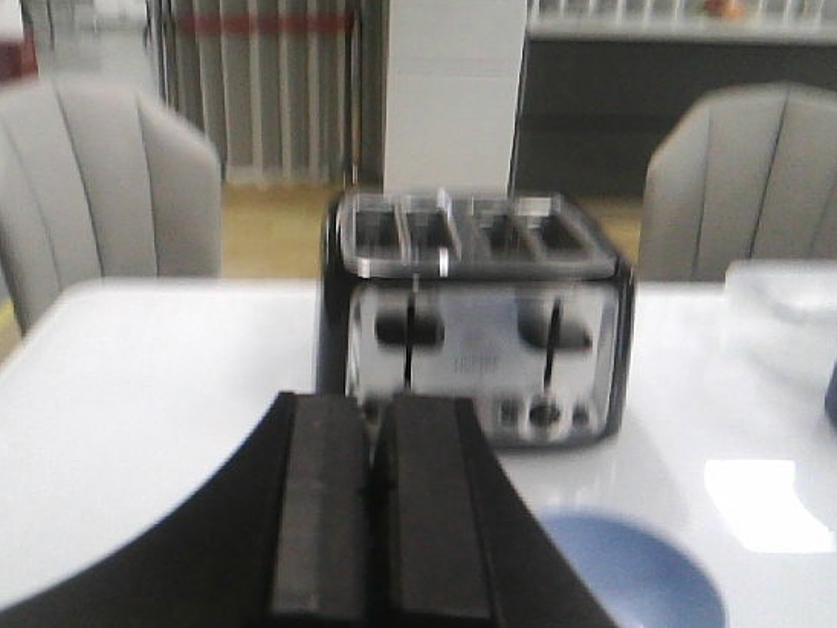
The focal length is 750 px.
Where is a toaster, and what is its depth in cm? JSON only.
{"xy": [491, 301], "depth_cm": 58.2}
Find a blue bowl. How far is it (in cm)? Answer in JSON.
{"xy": [668, 607], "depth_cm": 46.6}
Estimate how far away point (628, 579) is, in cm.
49.0
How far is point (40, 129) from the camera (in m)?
1.50
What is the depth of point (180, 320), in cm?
87.8
